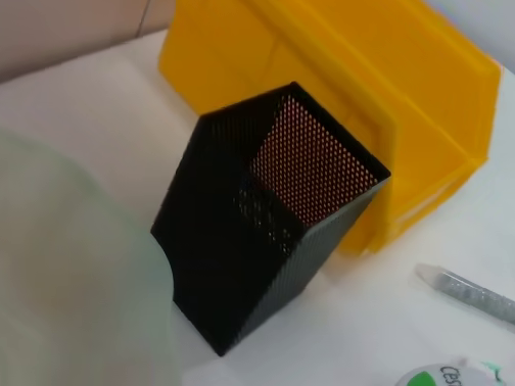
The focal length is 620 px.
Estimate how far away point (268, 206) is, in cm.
26.7
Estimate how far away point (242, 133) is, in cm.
32.1
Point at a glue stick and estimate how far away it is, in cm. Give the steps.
Location: (501, 304)
Edges: (495, 318), (505, 296)
Size in the image = √((505 - 495)² + (318 - 296)²) = 24 px
Physical size ≈ 1.7 cm
Depth = focal length × physical size / size in the image = 620 × 1.7 / 24 = 43.9 cm
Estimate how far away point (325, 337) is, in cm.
36.1
